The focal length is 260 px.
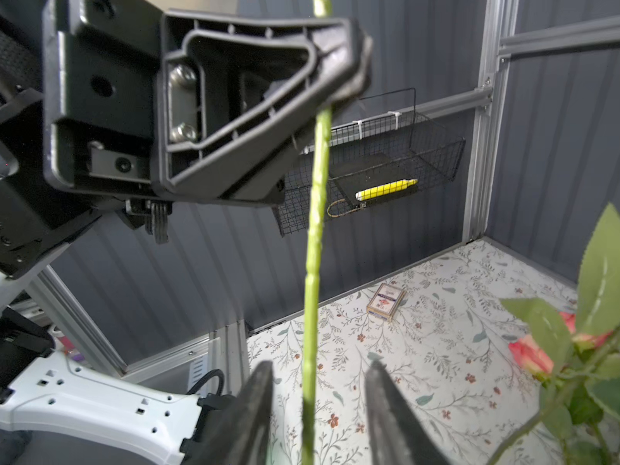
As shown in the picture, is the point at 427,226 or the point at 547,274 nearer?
the point at 547,274

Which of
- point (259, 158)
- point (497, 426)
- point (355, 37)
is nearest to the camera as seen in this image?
point (355, 37)

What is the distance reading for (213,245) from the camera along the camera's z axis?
0.589m

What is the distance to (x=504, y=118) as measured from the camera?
0.623 metres

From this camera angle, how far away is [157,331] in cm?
63.2

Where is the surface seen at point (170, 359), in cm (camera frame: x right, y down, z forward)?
(-32.6, 27.8, 63.3)

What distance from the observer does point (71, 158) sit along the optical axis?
90 millimetres

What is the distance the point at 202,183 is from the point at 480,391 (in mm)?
537

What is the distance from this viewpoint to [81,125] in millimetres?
91

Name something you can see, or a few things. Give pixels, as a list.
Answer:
- stem (316, 225)

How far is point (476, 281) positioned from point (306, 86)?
69.8 centimetres

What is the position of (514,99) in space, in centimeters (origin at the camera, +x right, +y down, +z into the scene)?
(48.5, -29.5, 58.8)

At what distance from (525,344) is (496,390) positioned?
0.088m

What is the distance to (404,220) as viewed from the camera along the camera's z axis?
2.360ft

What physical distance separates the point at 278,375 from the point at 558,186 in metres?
0.719

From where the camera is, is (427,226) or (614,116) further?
(427,226)

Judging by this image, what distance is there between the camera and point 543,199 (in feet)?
1.942

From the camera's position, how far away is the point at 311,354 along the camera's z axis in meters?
0.082
